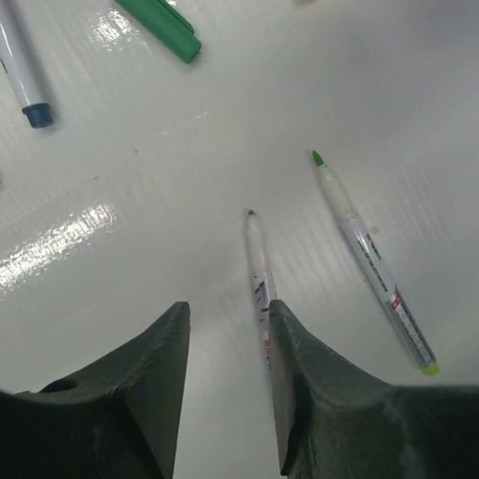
From the camera's view, the white pen near (36,112) is on which side of the green cap near (167,24): right or left?

left

Asked to hand over the left-hand one of the two as seen in the picture, which would you give, the green cap near (167,24) or the white pen near (36,112)?

the white pen

If you swept your eyes up from the bottom edge of the picture, which of the green cap near (167,24) or the white pen near (36,112) would you come to first?

the white pen

